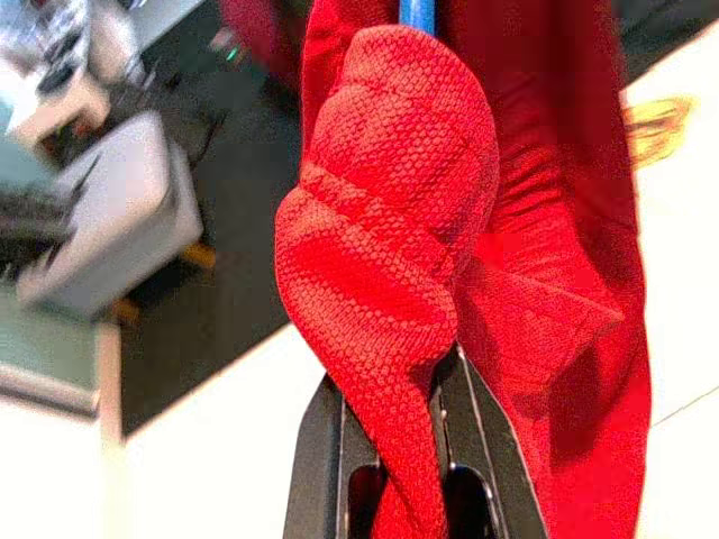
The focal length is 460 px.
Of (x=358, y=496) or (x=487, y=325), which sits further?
(x=487, y=325)

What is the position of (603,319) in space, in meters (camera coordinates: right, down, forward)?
(0.065, 0.014, 0.123)

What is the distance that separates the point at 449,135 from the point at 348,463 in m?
0.054

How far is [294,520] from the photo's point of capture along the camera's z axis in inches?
2.35

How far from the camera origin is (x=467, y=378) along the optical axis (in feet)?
0.245

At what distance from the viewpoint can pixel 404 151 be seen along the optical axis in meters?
0.075

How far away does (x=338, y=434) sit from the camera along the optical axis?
2.66 inches

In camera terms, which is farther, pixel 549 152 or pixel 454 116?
pixel 549 152

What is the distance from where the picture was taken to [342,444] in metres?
0.066

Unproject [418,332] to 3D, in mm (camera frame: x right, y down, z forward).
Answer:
(9, 10, 70)

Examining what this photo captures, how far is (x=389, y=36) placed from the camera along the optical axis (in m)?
0.080

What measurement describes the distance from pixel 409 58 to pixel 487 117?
1.7 centimetres

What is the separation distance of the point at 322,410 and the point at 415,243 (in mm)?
30

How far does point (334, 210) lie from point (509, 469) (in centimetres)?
4.7

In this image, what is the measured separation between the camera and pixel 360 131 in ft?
0.253

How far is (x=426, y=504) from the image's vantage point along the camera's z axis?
64 mm

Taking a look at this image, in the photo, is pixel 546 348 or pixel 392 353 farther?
pixel 546 348

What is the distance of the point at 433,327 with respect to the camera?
0.071 meters

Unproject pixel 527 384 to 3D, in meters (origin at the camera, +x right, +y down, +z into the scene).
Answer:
(0.043, 0.030, 0.118)
